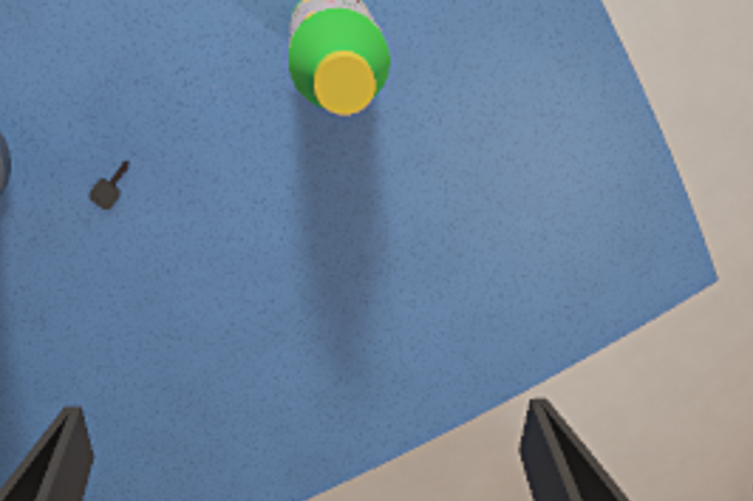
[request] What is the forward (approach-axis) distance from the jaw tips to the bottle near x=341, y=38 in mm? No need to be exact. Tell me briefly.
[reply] 302 millimeters ahead.
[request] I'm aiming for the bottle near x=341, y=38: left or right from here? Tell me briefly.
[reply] Right, that's it.
